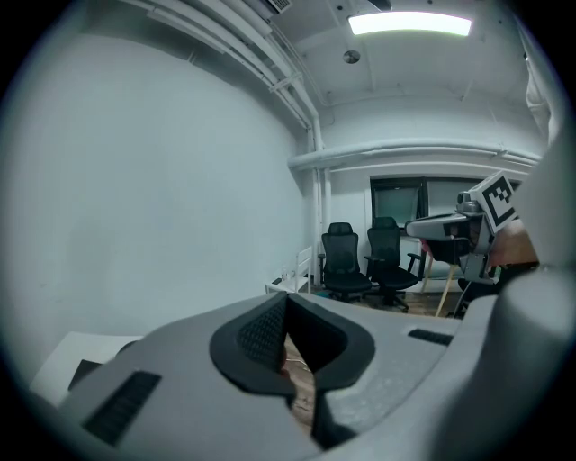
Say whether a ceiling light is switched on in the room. Yes, it is on.
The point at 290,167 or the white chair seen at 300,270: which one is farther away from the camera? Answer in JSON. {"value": "point at 290,167"}
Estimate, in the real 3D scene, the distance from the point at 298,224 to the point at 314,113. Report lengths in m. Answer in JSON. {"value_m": 1.77}
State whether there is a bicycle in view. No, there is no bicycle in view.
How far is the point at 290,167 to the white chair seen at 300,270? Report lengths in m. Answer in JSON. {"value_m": 1.53}
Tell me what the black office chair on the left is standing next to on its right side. It is next to another black office chair.
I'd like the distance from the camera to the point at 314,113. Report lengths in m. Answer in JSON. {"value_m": 1.64}
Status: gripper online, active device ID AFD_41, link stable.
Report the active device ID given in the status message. The active device ID is AFD_41.
